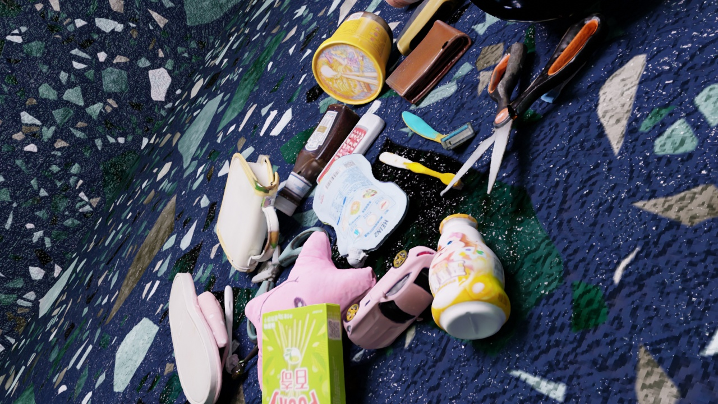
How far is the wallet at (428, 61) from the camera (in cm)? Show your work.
Opposite edges: (457, 29), (400, 96)
Real size across the line of sight ≈ 12.7 cm
Size in the image = √((457 − 400)² + (96 − 29)²) = 88 px
Focal length ≈ 510 px
Depth = focal length × real size / size in the image = 510 × 12.7 / 88 = 73.6 cm
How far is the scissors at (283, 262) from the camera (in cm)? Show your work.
Opposite edges: (320, 227), (248, 338)
Real size across the line of sight ≈ 18.5 cm
Size in the image = √((320 − 248)² + (338 − 227)²) = 132 px
Depth = focal length × real size / size in the image = 510 × 18.5 / 132 = 71.5 cm
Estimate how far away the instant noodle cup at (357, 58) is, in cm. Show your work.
Opposite edges: (354, 12), (354, 104)
Real size across the line of sight ≈ 15.1 cm
Size in the image = 104 − 12 = 92 px
Depth = focal length × real size / size in the image = 510 × 15.1 / 92 = 83.7 cm
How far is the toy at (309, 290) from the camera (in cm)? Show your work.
Opposite edges: (371, 267), (260, 387)
Real size across the line of sight ≈ 18.0 cm
Size in the image = √((371 − 260)² + (387 − 267)²) = 163 px
Depth = focal length × real size / size in the image = 510 × 18.0 / 163 = 56.3 cm
